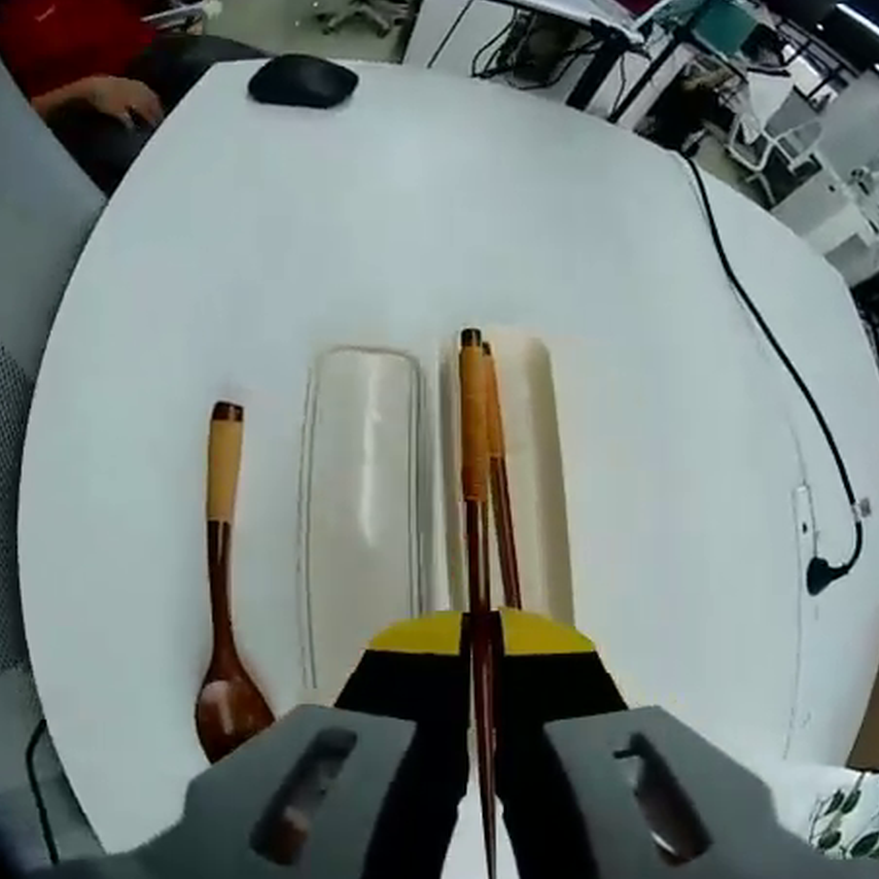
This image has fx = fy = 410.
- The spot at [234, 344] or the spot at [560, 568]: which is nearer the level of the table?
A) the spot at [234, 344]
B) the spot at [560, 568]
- A
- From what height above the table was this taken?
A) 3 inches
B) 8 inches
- B
